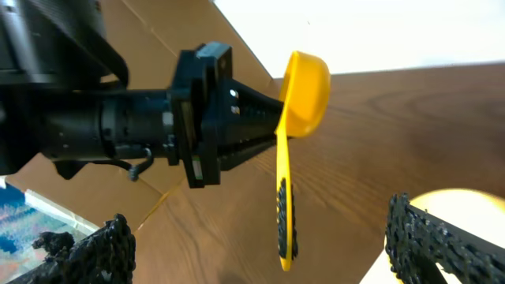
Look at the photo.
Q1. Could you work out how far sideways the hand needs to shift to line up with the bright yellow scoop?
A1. 0.035 m right.

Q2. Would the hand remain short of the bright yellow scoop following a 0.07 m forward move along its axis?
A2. Yep.

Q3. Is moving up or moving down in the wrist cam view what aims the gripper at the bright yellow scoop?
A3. Up.

